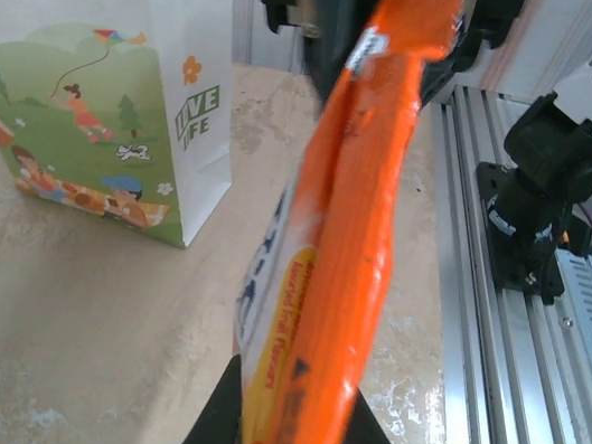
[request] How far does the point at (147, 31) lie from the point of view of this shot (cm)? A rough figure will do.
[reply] 28 cm
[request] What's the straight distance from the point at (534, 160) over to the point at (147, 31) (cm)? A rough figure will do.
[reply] 36 cm
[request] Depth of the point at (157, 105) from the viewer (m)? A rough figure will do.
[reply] 0.32 m
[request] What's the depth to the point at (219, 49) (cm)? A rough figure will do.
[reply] 38 cm
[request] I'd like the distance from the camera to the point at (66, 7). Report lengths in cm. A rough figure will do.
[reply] 26 cm
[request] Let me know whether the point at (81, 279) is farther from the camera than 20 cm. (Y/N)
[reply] Y
